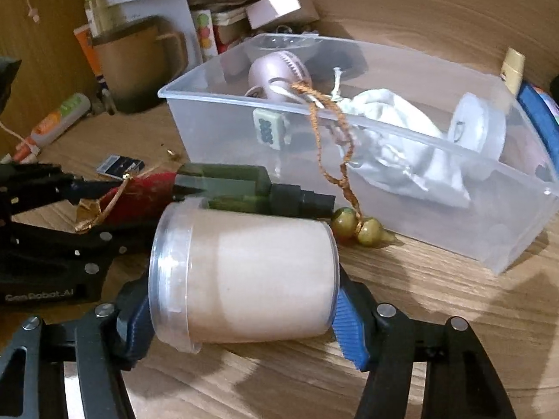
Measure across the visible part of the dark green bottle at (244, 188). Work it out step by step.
True size ≈ 8.9 cm
Edge pixels: (174, 181), (334, 197)
Size in the image = √((334 - 174)² + (197 - 181)²) = 161 px
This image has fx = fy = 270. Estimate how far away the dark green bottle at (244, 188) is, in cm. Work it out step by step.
Distance from the camera = focal length × true size / size in the image = 270 × 8.9 / 161 = 14.9 cm
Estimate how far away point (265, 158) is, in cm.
16.7
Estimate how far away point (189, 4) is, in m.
0.264
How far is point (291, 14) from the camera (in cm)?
26.7
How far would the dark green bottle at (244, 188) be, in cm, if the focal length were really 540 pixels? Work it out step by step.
Distance from the camera = focal length × true size / size in the image = 540 × 8.9 / 161 = 29.9 cm
